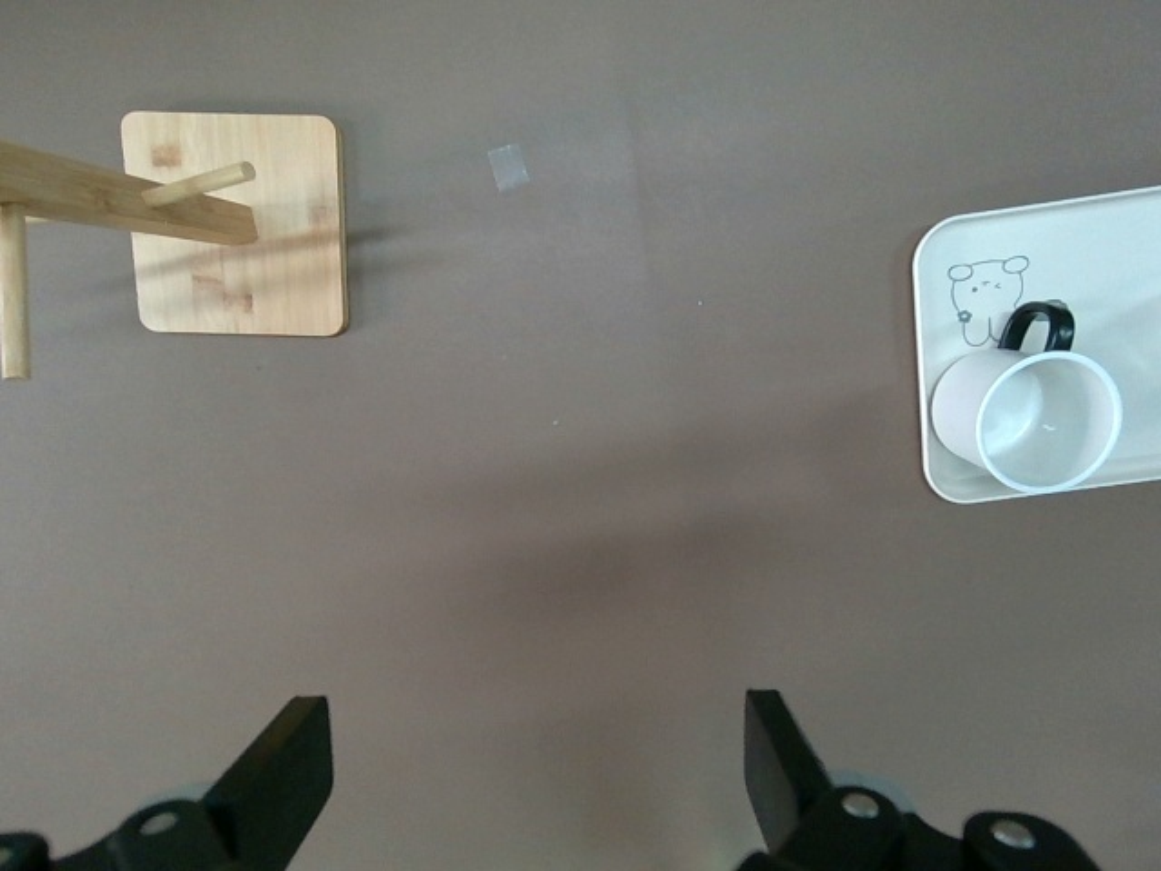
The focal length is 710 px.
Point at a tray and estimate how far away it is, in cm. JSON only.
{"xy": [944, 273], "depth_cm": 52.1}
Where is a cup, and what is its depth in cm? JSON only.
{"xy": [1038, 418], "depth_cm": 54.2}
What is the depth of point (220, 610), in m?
0.591
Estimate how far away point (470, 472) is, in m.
0.562
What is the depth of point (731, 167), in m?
0.512
